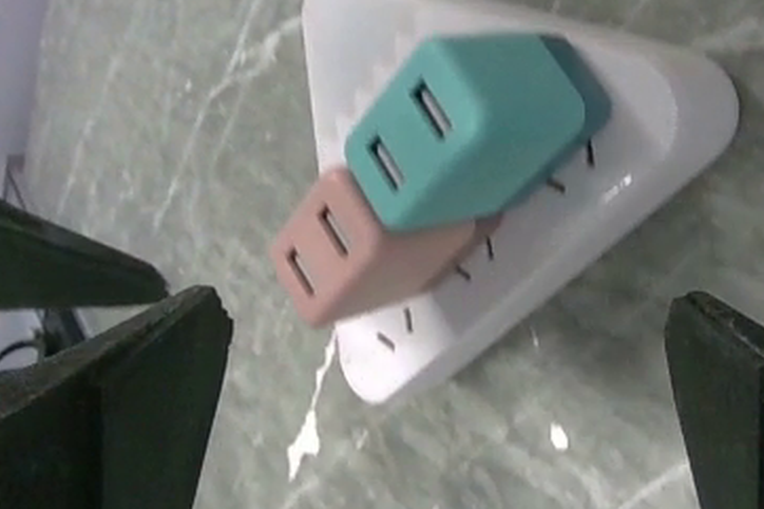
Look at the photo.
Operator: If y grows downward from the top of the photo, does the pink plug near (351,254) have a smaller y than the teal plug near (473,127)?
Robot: No
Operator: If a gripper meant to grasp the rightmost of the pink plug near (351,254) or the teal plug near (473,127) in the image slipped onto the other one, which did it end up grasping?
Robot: The pink plug
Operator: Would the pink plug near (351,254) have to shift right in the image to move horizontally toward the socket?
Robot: Yes
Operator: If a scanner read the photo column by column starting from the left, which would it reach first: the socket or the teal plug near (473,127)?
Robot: The teal plug
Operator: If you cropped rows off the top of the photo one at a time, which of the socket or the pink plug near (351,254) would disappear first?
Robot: The socket
